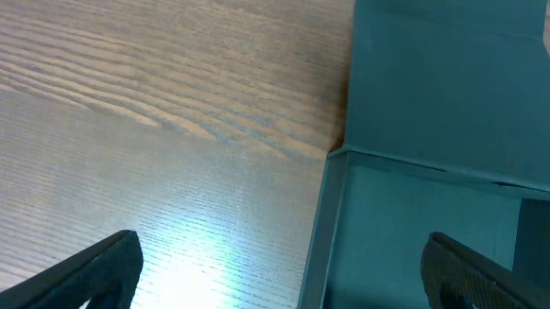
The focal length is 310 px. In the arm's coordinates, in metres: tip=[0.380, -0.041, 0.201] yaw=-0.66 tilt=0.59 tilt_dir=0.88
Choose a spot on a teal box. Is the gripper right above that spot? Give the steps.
Teal box: at (460, 148)
Where the gripper would land: (273, 201)
Gap right in the picture: about 0.145 m
Gap up in the picture: about 0.046 m
Picture right, in the arm's axes = (cos(yaw), sin(yaw)) = (cos(-0.66), sin(-0.66)) = (0.790, -0.613)
Picture up, in the arm's axes = (-sin(yaw), cos(yaw)) = (0.613, 0.790)
Move = gap right * picture right + gap up * picture up = 0.145 * (0.790, -0.613) + 0.046 * (0.613, 0.790) = (0.143, -0.053) m
Target = tip + move = (0.380, -0.041) + (0.143, -0.053) = (0.523, -0.094) m
Length of the move = sqrt(0.143^2 + (-0.053)^2) = 0.153 m
Lined up (within 0.02 m)? 0.153 >= 0.02, so no
